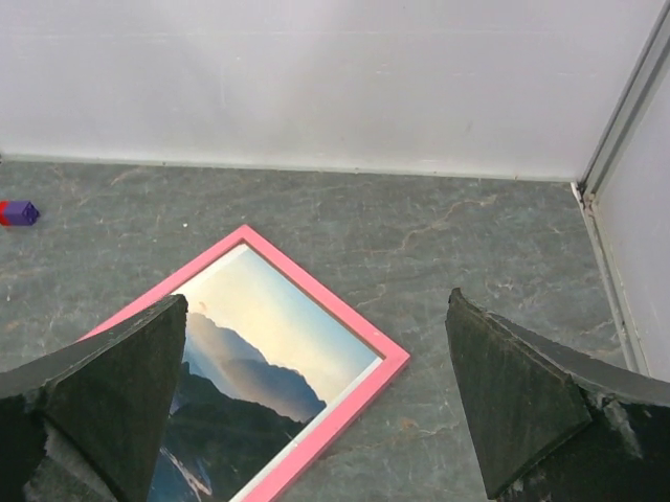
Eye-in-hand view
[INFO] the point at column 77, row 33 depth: 71.8 cm
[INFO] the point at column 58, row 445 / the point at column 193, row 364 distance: 53.5 cm
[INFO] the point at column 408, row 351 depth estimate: 58.1 cm
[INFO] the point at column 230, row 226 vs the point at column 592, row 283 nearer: The point at column 592, row 283
